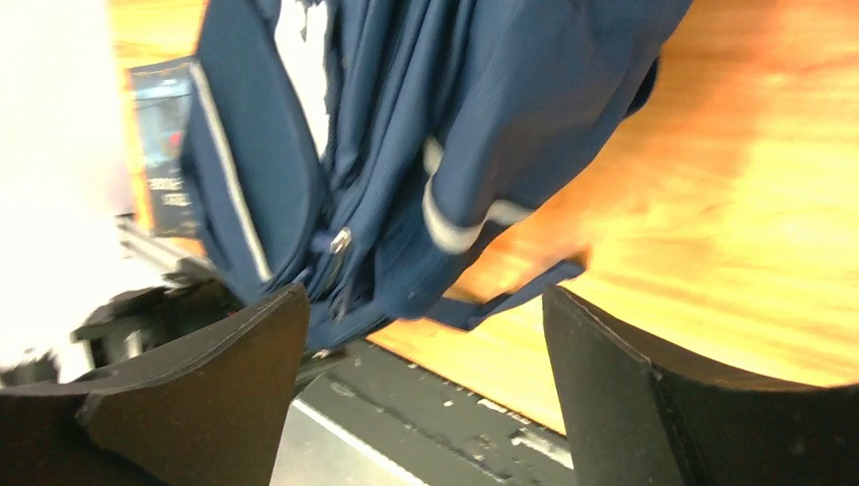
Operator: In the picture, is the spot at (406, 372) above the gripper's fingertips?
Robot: No
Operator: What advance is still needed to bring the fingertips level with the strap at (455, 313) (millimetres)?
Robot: 87 mm
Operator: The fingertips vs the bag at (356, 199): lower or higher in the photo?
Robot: Lower
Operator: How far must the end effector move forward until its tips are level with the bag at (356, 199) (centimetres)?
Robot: 8.8 cm
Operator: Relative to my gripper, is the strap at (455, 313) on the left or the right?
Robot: Right
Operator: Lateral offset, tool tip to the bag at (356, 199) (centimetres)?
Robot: Left: 3.2 cm
